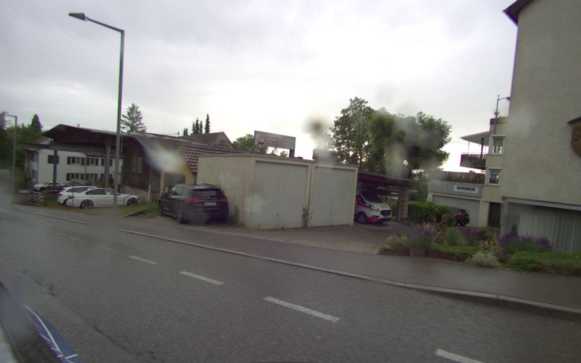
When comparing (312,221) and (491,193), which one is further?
(491,193)

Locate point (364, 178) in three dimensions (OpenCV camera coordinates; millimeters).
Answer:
(4474, -85, 17279)

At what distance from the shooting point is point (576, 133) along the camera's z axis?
27.1 feet

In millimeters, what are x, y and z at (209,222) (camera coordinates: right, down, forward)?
(-3112, 1653, 12311)

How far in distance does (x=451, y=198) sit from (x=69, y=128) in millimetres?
37894

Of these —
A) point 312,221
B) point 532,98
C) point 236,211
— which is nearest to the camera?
point 532,98

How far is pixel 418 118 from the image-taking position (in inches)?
772

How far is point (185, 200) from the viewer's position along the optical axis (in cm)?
1121

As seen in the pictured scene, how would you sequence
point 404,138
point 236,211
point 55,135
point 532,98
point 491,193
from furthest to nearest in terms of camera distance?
point 55,135
point 491,193
point 404,138
point 236,211
point 532,98

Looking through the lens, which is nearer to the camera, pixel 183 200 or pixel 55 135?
pixel 183 200

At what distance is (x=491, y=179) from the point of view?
84.4ft

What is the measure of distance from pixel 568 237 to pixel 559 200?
1042 mm

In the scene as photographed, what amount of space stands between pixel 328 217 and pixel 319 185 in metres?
1.60

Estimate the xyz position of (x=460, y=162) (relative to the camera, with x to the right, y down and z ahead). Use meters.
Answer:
(15.94, -1.60, 27.55)

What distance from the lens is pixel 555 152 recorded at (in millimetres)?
8665

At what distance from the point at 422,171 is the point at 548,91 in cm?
1177

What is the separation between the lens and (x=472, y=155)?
26.8 metres

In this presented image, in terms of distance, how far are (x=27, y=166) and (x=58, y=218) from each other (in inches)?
2068

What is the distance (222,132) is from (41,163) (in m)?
30.9

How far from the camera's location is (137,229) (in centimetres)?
1028

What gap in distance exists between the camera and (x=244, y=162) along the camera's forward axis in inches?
461

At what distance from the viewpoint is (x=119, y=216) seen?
16054mm

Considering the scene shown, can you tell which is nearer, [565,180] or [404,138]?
[565,180]
